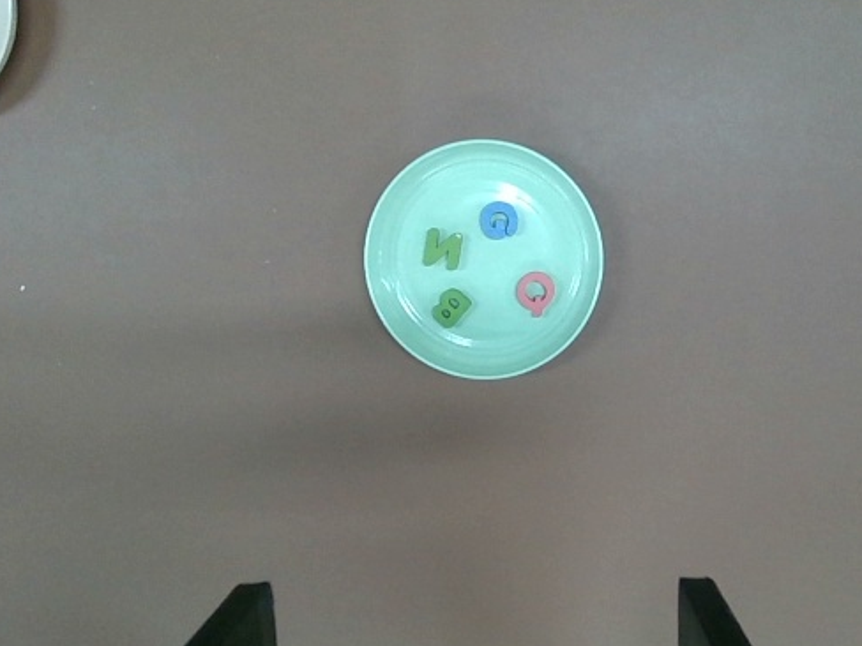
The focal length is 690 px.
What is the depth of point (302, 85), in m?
0.57
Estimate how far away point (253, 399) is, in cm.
62.7
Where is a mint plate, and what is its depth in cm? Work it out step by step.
Position in the image: (408, 209)
Endpoints: (483, 140), (483, 380)
Size in pixels = 380 - 140 = 240 px
True size ≈ 19.9 cm
Depth = focal length × true size / size in pixels = 690 × 19.9 / 240 = 57.2 cm
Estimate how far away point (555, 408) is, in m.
0.61
